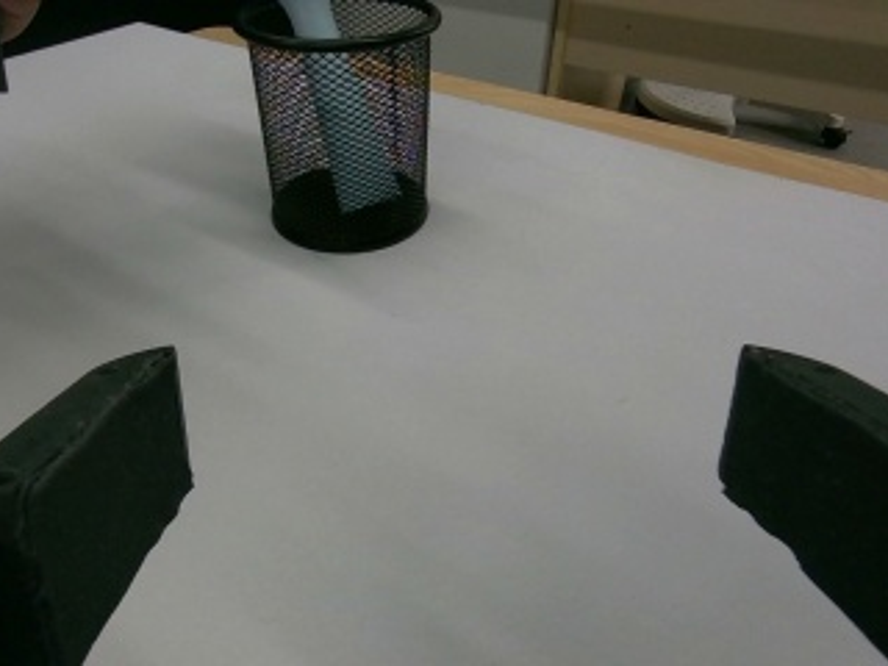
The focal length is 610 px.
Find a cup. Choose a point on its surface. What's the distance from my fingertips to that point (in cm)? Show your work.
Where the fingertips would meet: at (448, 367), depth ≈ 11.2 cm
Cup: at (351, 126), depth ≈ 25.7 cm
Ahead = object depth − fingertip depth = 25.7 − 11.2 = 14.5 cm
Right of the fingertips ≈ -3.0 cm
Down from the fingertips ≈ -9.4 cm
Total distance = √(ahead² + right² + down²) = √(14.5² + (-3.0)² + (-9.4)²) = 17.5 cm
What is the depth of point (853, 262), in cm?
28.3
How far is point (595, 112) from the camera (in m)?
0.470
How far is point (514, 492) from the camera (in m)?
0.191
